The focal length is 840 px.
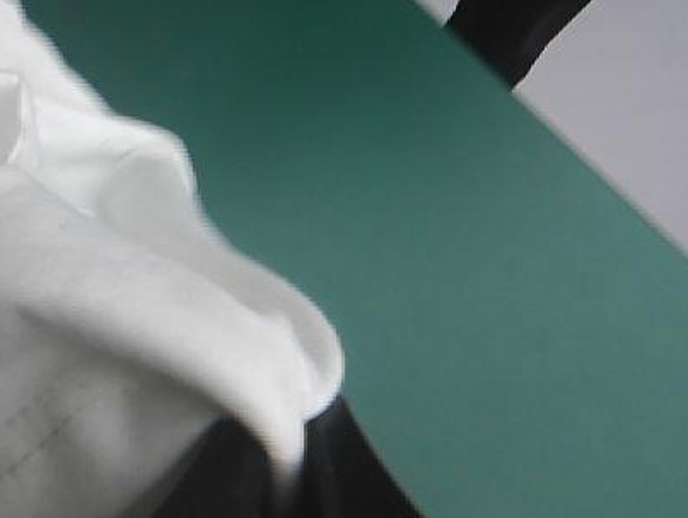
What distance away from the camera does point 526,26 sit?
1.049 meters

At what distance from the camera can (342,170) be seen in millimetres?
578

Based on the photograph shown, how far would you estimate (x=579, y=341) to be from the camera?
0.625 meters

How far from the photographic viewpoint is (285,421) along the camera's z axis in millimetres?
108

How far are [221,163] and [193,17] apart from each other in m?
0.107

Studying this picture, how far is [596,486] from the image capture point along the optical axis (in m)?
0.588

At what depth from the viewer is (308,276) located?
538 mm

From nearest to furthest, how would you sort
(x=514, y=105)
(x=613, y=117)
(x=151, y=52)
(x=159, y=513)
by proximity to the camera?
(x=159, y=513)
(x=151, y=52)
(x=514, y=105)
(x=613, y=117)

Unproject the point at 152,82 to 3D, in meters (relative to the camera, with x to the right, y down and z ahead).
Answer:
(-0.122, -0.113, 0.530)

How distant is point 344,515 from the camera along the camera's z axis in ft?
0.286

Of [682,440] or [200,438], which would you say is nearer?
[200,438]

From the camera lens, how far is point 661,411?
637mm

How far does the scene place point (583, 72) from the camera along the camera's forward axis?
1640 mm

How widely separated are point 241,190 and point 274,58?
0.353 feet

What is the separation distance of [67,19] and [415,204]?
0.263 m

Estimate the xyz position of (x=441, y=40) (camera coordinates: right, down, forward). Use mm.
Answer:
(76, -171, 664)

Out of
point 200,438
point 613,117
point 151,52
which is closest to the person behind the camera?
point 200,438

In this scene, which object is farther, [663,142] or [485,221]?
[663,142]

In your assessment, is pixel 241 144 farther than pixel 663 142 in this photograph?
No

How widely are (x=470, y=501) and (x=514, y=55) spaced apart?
2.334ft

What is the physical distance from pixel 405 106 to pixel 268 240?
0.539 feet

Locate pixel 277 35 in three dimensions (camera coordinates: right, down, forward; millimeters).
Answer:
(-47, -158, 590)

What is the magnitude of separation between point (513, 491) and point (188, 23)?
1.220ft
